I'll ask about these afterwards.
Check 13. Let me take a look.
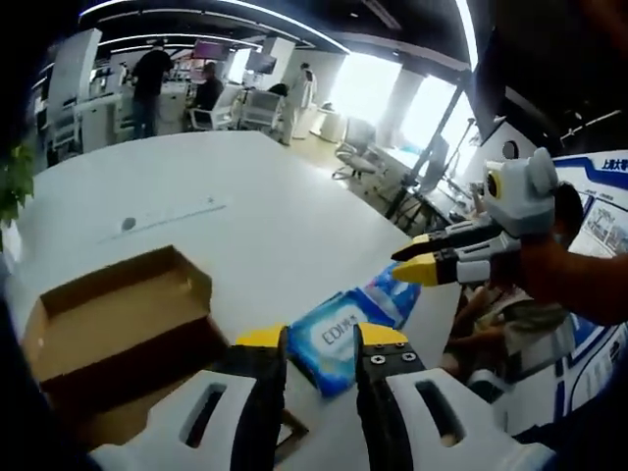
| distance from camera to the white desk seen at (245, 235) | 0.401 m. |
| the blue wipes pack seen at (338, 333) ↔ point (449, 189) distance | 1.647 m. |
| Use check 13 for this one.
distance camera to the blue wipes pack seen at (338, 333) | 0.268 m. |
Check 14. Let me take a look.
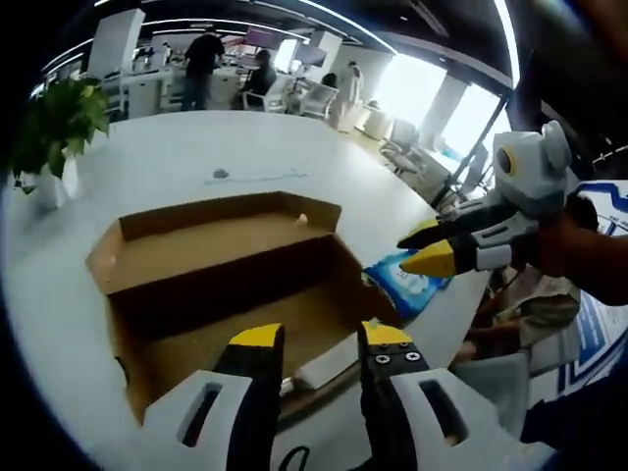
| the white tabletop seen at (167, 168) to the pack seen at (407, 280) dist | 0.578 m. |
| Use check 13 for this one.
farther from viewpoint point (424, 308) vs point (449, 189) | Point (449, 189). |
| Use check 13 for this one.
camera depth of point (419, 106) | 3.516 m. |
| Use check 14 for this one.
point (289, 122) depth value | 0.891 m. |
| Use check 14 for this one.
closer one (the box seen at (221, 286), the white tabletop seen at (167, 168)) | The box. |
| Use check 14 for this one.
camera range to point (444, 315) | 0.358 m. |
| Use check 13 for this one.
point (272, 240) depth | 0.419 m. |
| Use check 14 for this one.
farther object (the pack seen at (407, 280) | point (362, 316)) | The pack seen at (407, 280). |
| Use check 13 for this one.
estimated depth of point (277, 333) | 0.098 m. |
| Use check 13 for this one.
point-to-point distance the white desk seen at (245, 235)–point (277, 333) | 0.334 m. |
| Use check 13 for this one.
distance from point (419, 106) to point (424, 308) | 4.671 m. |
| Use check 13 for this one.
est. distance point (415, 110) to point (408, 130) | 0.509 m. |
